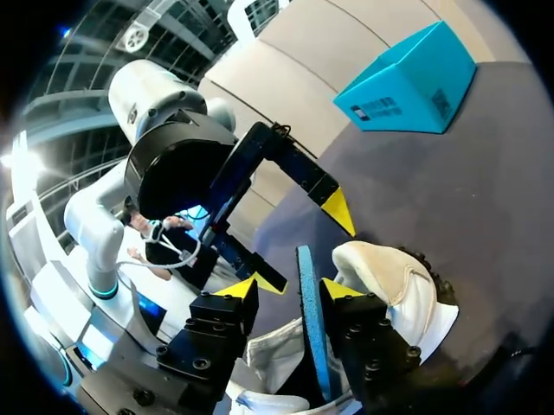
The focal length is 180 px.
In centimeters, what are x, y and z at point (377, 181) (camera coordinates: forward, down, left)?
(31.3, -6.0, -16.8)

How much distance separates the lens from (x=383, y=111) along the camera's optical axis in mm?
319

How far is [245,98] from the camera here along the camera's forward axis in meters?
1.277

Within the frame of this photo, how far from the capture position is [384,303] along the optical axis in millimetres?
70

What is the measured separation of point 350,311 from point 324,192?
0.115 m

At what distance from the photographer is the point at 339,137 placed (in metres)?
0.696

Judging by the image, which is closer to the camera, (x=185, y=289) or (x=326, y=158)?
(x=326, y=158)

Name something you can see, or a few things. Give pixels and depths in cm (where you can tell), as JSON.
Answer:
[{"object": "shoe", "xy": [389, 286], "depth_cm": 7.7}, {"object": "insole", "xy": [309, 328]}]

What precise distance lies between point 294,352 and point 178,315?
2.803m

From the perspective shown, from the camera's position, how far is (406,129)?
0.302 meters

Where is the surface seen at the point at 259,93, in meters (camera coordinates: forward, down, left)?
(1.294, -1.009, 0.254)

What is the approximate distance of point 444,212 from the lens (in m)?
0.156

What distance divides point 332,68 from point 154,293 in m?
3.495

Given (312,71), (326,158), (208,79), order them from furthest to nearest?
1. (312,71)
2. (208,79)
3. (326,158)

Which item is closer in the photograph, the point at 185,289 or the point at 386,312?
the point at 386,312

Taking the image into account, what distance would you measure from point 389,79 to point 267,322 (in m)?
0.501

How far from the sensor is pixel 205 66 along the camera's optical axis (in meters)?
3.904

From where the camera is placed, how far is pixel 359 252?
3.64 inches
